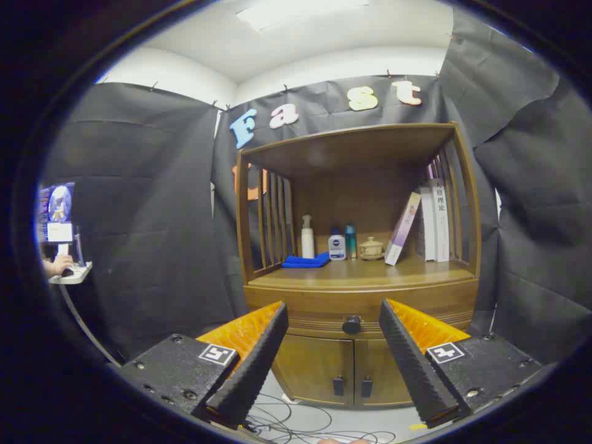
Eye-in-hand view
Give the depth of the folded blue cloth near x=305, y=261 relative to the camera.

622 mm

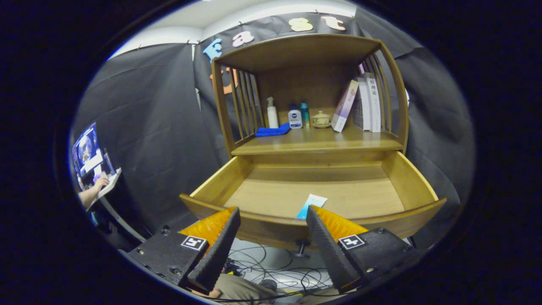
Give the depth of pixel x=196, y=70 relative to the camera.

905 mm

